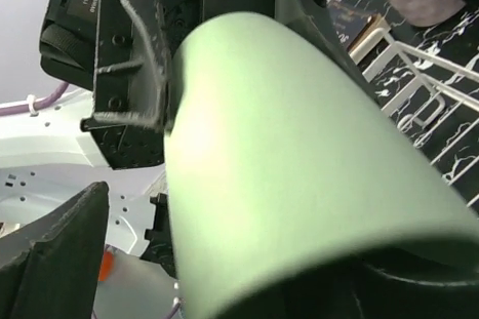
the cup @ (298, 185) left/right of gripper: right
